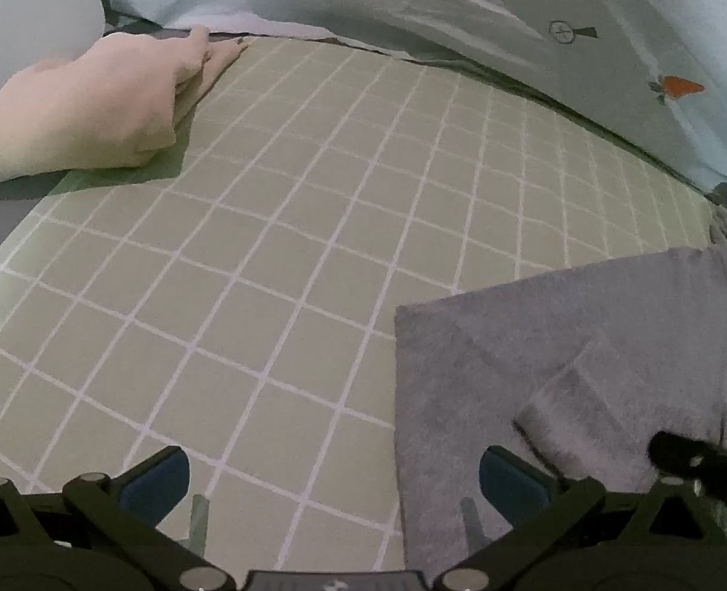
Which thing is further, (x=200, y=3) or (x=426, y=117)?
(x=200, y=3)

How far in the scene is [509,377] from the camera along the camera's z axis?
0.766ft

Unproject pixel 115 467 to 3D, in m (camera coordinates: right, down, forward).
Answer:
(-0.112, 0.075, 0.168)

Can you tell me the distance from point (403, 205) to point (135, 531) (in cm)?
26.6

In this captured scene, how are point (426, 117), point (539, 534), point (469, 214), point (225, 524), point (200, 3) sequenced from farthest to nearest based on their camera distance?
point (200, 3) → point (426, 117) → point (469, 214) → point (225, 524) → point (539, 534)

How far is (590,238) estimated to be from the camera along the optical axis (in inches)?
12.76

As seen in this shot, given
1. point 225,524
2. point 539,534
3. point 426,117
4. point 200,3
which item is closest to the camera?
point 539,534

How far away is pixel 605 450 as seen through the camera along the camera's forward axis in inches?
8.45

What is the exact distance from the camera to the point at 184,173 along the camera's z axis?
0.288 metres

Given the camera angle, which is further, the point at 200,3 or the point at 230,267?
the point at 200,3

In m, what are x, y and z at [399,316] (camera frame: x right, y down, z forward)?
(0.020, 0.012, 0.245)

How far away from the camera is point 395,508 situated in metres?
0.182

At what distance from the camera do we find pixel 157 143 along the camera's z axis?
26.4cm

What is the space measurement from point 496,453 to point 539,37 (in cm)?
44.7

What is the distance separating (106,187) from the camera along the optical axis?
0.888 feet

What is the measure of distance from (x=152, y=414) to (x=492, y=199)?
273 millimetres

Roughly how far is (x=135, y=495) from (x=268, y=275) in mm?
163

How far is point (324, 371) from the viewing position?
21.7 cm

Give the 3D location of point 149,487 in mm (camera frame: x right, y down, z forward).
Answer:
(-58, 50, 102)

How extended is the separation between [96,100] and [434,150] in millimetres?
260

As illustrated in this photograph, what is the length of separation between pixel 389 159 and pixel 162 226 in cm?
17.4

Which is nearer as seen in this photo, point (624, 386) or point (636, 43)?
point (624, 386)

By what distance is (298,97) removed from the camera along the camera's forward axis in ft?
1.225
